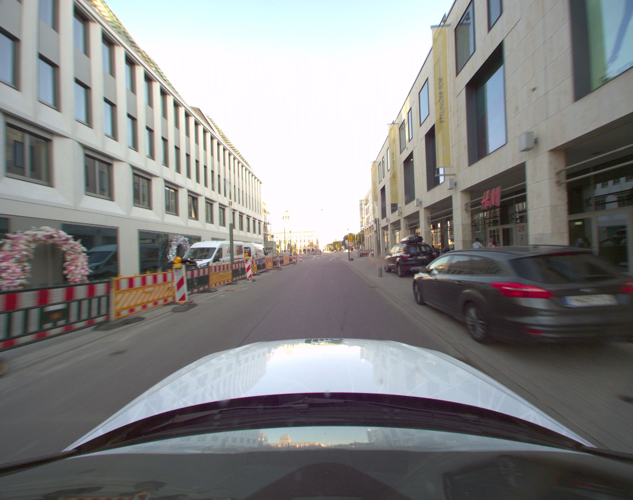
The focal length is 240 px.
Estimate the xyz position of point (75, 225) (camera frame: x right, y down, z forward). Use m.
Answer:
(-10.47, -0.95, 10.09)

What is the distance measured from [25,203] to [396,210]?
2646 centimetres

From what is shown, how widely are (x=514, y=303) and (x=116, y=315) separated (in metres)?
7.72

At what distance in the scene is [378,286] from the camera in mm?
9875

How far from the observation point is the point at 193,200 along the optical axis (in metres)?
20.0

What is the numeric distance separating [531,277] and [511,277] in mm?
218

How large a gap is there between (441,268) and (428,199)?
42.9ft

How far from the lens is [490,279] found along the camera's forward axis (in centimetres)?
351

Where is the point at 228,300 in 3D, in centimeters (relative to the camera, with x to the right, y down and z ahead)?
(-311, 173, 797)

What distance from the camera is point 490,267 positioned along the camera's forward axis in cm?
362

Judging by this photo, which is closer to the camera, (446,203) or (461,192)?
(461,192)

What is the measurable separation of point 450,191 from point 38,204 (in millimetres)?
18650

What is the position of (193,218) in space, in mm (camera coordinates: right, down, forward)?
(-10592, -2457, 19734)

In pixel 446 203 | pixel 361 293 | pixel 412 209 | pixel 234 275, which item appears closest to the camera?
pixel 361 293

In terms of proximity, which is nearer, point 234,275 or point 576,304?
point 576,304

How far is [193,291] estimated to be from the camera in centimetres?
853

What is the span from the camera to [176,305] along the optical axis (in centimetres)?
737

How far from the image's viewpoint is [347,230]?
3286 centimetres

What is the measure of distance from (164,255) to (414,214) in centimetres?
1944

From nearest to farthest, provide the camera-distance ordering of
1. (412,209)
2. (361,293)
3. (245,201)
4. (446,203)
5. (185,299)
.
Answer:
(185,299) < (361,293) < (446,203) < (412,209) < (245,201)

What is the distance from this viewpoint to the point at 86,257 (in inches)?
396

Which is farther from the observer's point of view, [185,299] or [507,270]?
[185,299]

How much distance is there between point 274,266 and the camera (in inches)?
827
